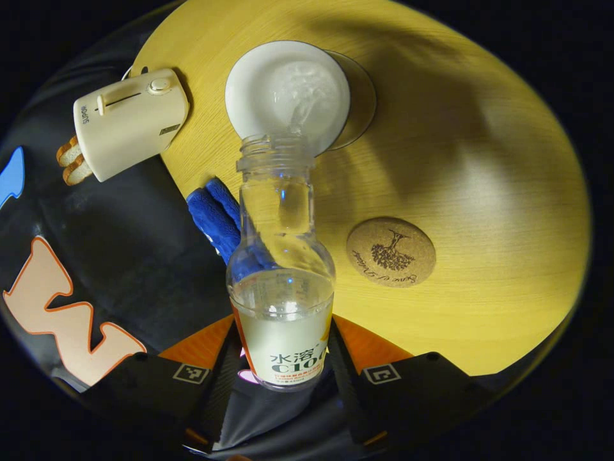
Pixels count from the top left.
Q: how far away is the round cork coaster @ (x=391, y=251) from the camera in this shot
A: Approximately 18.4 cm.
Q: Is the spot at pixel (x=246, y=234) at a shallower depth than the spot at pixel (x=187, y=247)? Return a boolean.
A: True
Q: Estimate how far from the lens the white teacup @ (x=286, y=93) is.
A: That's 11.5 cm.
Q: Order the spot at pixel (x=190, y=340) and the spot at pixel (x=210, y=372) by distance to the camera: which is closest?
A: The spot at pixel (x=210, y=372) is nearer.
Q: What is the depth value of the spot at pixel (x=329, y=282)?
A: 9.9 cm.
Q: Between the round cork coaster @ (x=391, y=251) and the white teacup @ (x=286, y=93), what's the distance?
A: About 17.8 cm, straight-line.
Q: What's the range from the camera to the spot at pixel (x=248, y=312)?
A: The camera is 8.9 cm from the spot at pixel (x=248, y=312).
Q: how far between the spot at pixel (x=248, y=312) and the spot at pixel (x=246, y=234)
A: Approximately 4.4 cm.
